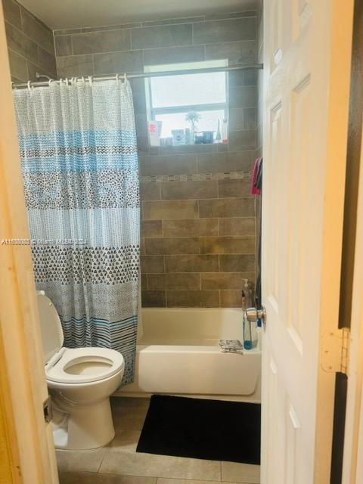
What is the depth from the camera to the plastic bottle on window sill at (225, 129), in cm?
258.2
